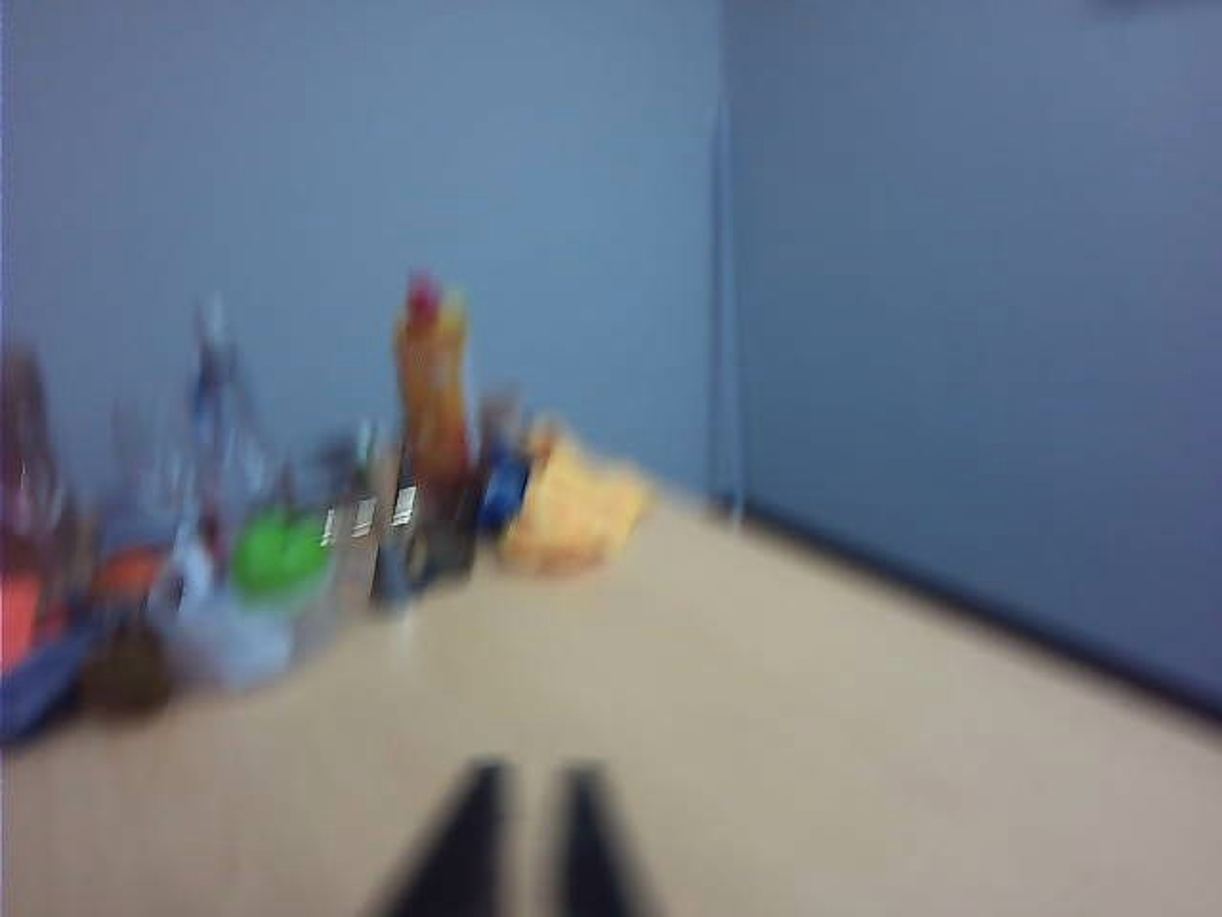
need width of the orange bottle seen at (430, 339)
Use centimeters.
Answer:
Approx. 6.6 cm.
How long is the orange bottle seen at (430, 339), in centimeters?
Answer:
Approx. 22.2 cm.
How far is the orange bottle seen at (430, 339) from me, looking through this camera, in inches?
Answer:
Approx. 35.5 in.
